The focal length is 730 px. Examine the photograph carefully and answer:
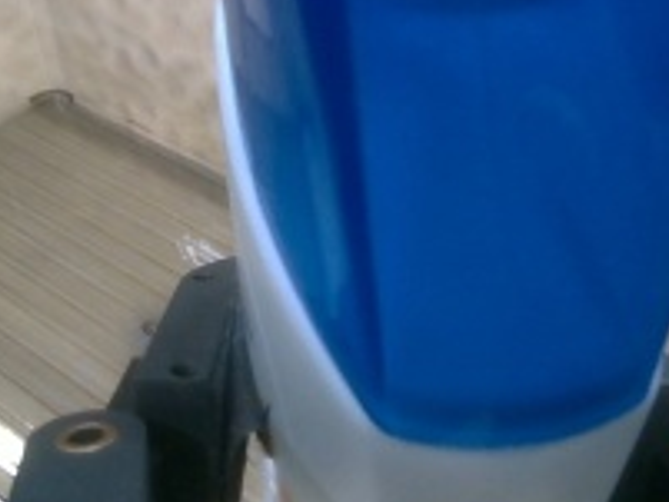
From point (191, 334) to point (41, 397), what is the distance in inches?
5.81

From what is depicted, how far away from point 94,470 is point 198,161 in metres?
0.231

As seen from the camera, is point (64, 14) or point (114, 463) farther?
point (64, 14)

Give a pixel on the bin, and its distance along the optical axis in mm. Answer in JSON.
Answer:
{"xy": [21, 18], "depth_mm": 280}

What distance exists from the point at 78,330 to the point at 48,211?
5.8 cm

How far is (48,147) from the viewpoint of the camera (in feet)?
0.935

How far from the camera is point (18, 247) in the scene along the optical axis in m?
0.247

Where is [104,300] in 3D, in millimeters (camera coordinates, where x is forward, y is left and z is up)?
(234, 75, -16)

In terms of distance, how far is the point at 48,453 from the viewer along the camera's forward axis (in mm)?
65

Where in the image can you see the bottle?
(490, 151)

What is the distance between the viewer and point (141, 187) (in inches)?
10.75

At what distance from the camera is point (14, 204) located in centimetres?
26.2

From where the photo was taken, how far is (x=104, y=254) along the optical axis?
248 millimetres

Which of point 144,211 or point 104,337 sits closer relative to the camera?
point 104,337

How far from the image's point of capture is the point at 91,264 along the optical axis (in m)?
0.245

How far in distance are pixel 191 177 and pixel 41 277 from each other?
0.228 ft

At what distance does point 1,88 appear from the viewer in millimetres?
286

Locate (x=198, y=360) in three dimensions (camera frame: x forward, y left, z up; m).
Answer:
(0.077, 0.015, -0.012)

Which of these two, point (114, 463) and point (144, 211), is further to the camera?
point (144, 211)
